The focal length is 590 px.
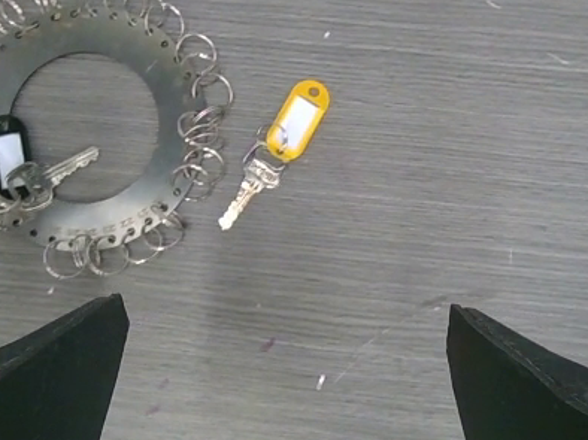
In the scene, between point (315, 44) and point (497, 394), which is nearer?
point (497, 394)

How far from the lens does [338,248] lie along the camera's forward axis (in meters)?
0.323

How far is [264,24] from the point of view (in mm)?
336

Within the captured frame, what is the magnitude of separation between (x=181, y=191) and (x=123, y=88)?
0.224 feet

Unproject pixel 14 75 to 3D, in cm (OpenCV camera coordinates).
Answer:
(-15.9, -8.2, 33.4)

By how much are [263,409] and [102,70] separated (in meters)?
0.210

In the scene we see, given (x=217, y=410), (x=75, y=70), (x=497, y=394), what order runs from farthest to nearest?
(x=75, y=70) → (x=217, y=410) → (x=497, y=394)

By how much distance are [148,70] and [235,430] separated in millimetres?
206

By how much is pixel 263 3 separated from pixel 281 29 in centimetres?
1.8

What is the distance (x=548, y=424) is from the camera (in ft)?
0.298

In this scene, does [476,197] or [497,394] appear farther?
[476,197]

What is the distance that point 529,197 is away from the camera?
0.325 m

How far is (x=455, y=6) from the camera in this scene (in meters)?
0.336

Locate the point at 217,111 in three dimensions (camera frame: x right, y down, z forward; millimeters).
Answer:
(-43, -60, 329)

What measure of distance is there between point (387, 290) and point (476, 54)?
0.142m

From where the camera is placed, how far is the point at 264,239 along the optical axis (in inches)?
12.75

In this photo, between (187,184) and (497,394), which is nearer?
(497,394)

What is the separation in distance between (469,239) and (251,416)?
0.155 m

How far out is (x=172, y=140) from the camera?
0.328 m

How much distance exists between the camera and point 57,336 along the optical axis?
0.376 feet

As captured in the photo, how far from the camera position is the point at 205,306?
0.321 metres

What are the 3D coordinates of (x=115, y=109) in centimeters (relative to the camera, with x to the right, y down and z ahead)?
(-10.1, -6.2, 33.2)

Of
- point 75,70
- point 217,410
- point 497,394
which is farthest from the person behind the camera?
point 75,70
